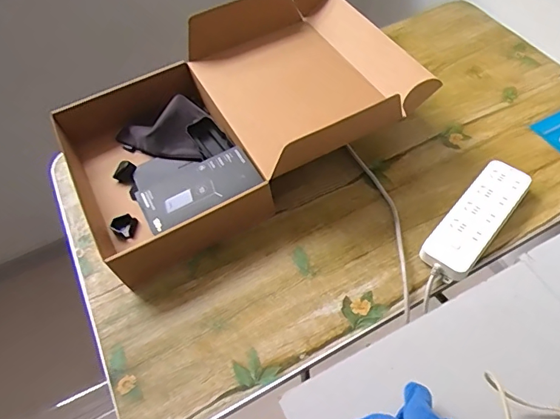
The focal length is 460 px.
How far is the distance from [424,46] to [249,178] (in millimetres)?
556

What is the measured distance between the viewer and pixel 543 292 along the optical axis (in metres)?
0.602

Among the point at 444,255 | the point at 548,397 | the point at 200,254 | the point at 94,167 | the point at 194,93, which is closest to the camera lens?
the point at 548,397

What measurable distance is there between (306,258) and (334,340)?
13.7 cm

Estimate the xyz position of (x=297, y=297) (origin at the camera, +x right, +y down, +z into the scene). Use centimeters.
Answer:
(2.7, 13.0, 67.0)

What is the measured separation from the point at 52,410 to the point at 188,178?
5.243 feet

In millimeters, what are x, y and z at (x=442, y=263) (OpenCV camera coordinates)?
(237, 78, 644)

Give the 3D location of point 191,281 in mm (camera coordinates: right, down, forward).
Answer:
(-132, 110, 705)

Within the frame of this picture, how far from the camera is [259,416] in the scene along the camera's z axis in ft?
1.977

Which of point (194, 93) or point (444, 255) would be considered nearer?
point (444, 255)

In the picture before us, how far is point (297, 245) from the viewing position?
0.727 meters

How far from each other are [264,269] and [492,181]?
389 mm

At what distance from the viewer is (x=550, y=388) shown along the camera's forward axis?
52.4 cm

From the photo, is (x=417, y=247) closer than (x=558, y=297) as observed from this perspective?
No

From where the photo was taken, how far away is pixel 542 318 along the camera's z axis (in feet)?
1.903

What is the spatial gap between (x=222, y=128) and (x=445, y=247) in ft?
1.413

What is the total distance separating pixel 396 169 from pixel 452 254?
0.202 metres

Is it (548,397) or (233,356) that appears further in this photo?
(233,356)

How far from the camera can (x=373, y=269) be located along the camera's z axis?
2.238 ft

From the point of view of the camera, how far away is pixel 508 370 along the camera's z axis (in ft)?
1.803

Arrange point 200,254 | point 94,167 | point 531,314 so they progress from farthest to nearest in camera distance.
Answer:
point 94,167 > point 200,254 > point 531,314

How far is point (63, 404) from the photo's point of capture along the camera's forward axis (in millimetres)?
1891

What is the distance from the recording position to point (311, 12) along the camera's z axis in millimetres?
939
